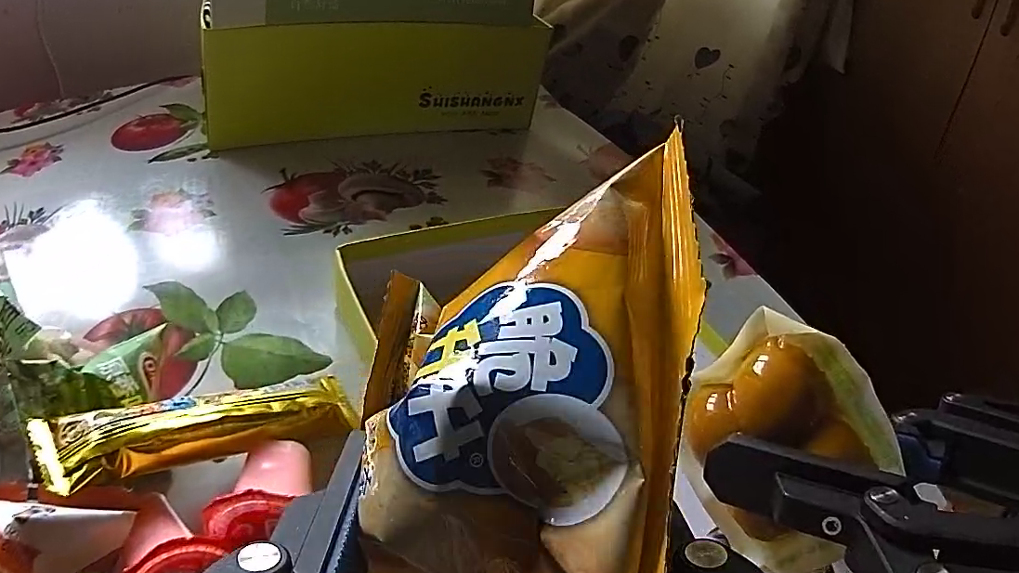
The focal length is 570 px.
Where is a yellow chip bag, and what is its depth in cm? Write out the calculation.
Location: (522, 464)
Opposite edges: (395, 397), (678, 438)
Apparent span = √((678 - 395)² + (438 - 397)²) = 286 px
Real span ≈ 4.2 cm
Distance = focal length · real span / apparent span = 570 · 4.2 / 286 = 8.4 cm
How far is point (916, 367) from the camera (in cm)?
75.4
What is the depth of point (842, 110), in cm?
79.6
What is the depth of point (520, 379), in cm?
8.2
